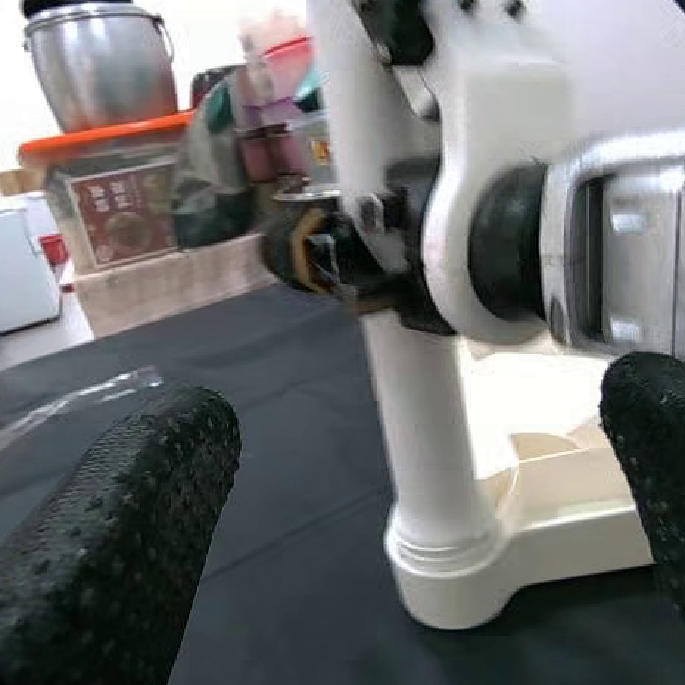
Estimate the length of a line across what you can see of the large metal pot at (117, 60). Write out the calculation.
True span ≈ 26.6 cm
Edge pixels: (37, 74), (172, 51)
Span in pixels = √((172 - 37)² + (74 - 51)²) = 137 px
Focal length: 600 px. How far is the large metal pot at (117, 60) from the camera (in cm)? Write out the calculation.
Distance = focal length × true span / span in pixels = 600 × 26.6 / 137 = 116.5 cm
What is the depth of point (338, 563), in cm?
30.9
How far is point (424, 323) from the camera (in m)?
0.201
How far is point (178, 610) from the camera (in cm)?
7.5
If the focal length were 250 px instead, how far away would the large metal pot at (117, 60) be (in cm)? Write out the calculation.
Distance = focal length × true span / span in pixels = 250 × 26.6 / 137 = 48.5 cm
